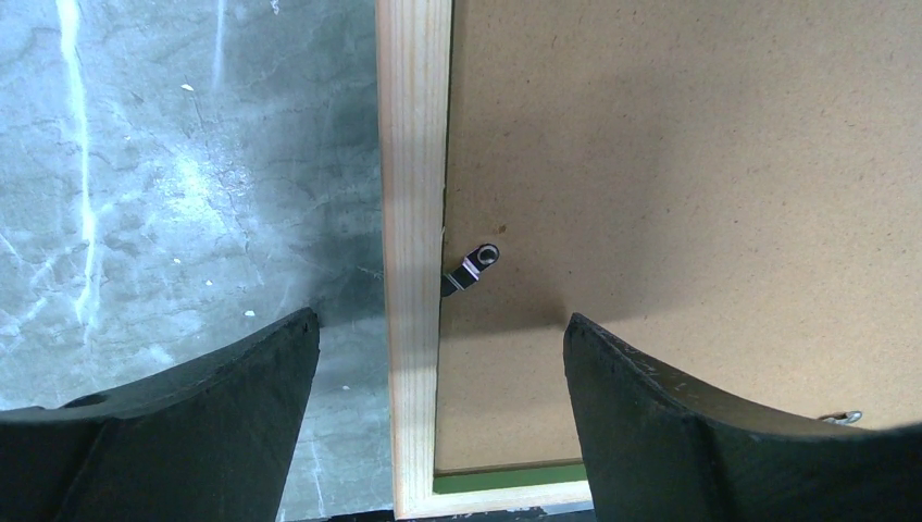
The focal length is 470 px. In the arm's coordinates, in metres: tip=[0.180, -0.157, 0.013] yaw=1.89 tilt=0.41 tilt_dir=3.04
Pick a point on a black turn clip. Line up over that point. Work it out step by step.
Black turn clip: pixel (482, 258)
Where the gripper would land: (440, 318)
Error right in the picture ~ 0.012 m
Error up in the picture ~ 0.023 m
Picture right, in the arm's axes = (cos(yaw), sin(yaw)) = (cos(1.89), sin(1.89)) = (-0.314, 0.949)
Picture up, in the arm's axes = (-sin(yaw), cos(yaw)) = (-0.949, -0.314)
Move = error right * picture right + error up * picture up = 0.012 * (-0.314, 0.949) + 0.023 * (-0.949, -0.314) = (-0.026, 0.004) m
Goal = tip + move = (0.180, -0.157) + (-0.026, 0.004) = (0.154, -0.153) m
Distance to move = sqrt((-0.026)**2 + 0.004**2) = 0.026 m
Lined up already (within 0.02 m)? 0.026 >= 0.02, so no
